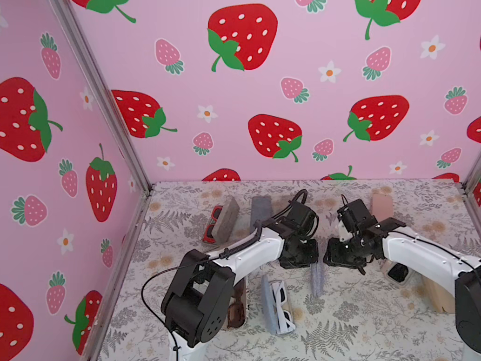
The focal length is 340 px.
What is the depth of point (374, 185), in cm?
125.1
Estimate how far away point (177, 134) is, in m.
1.108
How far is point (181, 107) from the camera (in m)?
1.038
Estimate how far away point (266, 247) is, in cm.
65.8
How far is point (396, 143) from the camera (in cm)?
114.6
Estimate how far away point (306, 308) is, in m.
0.940
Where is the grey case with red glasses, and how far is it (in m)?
(223, 220), 1.044 m
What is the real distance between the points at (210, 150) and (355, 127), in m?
0.492
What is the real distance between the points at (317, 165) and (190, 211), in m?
0.471
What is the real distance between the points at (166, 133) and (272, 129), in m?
0.345
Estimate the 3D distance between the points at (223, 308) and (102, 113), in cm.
77.5
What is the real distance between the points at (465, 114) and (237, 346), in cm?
95.7
